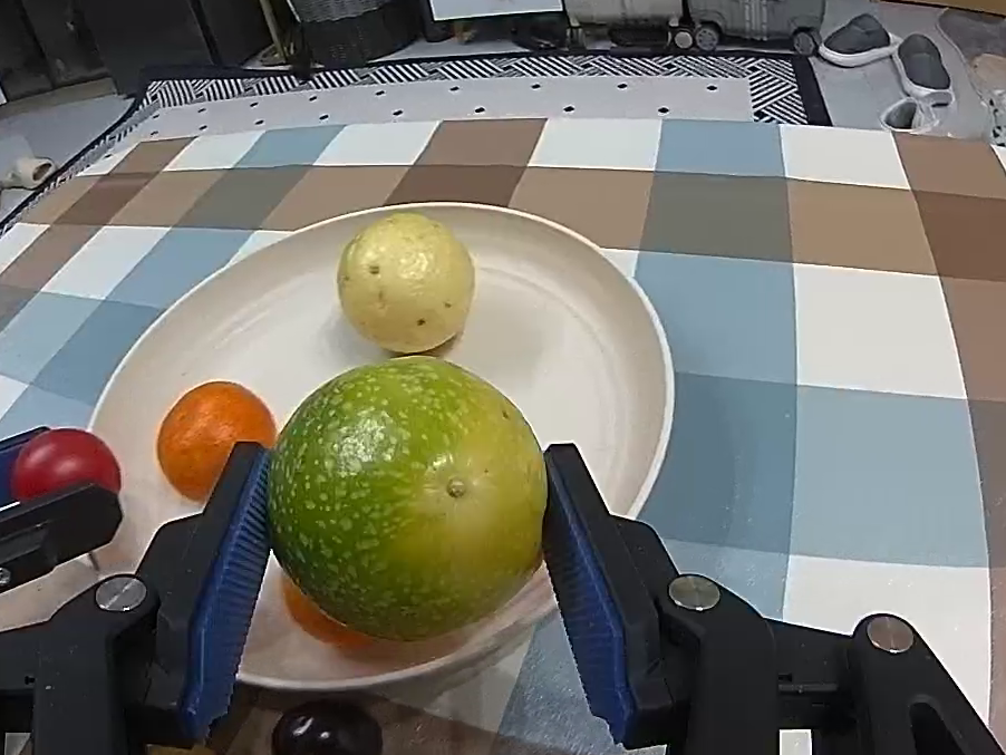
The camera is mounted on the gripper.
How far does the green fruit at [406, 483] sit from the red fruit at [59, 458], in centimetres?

11.5

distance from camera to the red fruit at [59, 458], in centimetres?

16.0

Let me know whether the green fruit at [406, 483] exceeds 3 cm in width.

Yes

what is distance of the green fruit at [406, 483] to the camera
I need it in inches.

3.5

